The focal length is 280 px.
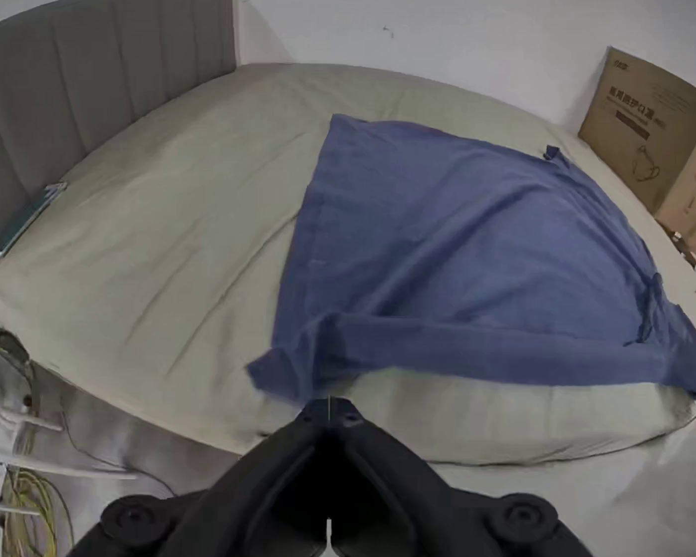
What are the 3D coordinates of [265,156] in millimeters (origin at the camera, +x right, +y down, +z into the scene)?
(-108, -163, 345)

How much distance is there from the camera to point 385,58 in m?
0.88

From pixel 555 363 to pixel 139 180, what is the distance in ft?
1.59

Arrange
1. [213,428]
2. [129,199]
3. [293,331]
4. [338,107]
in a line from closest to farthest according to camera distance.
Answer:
[213,428] < [293,331] < [129,199] < [338,107]

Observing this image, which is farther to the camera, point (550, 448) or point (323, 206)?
point (323, 206)

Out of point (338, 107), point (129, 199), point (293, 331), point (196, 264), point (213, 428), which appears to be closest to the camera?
point (213, 428)

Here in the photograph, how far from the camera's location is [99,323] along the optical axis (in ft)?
0.55

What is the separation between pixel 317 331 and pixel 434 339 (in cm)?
7.1

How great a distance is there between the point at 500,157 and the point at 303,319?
0.47m

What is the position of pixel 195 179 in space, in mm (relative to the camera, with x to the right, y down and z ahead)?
(-185, -123, 302)

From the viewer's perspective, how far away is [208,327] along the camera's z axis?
0.598ft

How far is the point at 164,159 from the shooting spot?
13.20 inches

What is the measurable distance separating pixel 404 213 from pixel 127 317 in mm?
276

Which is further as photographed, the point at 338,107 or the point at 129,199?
the point at 338,107

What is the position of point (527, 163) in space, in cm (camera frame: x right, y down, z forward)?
(34.4, -21.7, 44.7)

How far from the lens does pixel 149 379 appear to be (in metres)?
0.15

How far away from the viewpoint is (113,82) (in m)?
0.36

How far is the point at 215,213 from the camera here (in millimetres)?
262

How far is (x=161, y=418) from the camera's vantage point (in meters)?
0.14

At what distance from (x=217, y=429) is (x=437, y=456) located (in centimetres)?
13.4

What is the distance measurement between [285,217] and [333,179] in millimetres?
87

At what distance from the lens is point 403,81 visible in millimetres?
786

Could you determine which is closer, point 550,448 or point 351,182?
point 550,448
